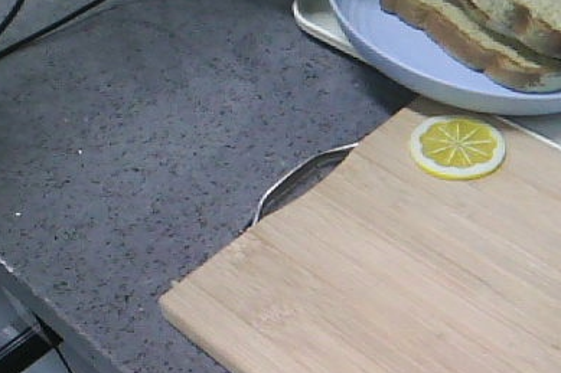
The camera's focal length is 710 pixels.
Measure the width of the yellow lemon from the image. In centimeters, please. Format: JSON
Answer:
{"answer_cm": 5.8}
How far off is the wooden cutting board from whoever took this picture in centimeters? Format: JSON
Answer:
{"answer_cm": 36.7}
